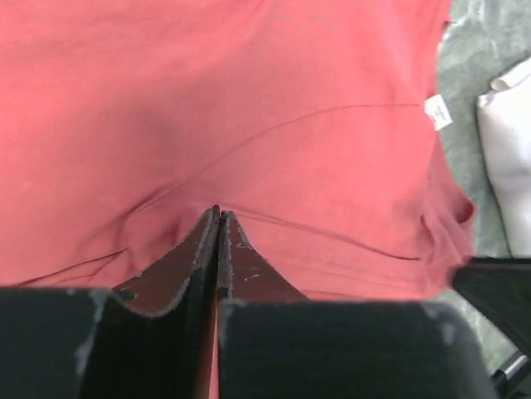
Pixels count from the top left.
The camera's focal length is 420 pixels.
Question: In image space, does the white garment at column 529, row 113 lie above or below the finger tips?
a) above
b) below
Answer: a)

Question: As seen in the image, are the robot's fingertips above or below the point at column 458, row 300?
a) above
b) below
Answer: a)

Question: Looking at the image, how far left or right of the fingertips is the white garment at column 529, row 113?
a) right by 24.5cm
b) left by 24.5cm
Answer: a)

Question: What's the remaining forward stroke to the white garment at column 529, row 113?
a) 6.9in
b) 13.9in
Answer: a)

